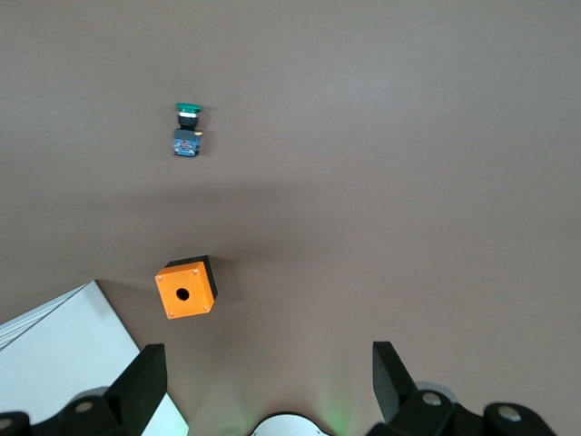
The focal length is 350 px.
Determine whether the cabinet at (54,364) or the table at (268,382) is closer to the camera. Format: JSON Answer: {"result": "cabinet"}
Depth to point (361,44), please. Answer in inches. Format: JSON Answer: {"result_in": 20.4}
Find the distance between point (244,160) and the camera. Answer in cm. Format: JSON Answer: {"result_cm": 56.4}
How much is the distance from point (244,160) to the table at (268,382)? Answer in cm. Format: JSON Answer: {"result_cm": 42.1}
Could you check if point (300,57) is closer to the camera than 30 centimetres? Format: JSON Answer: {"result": false}
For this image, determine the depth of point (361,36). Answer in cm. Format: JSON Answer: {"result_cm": 51.5}
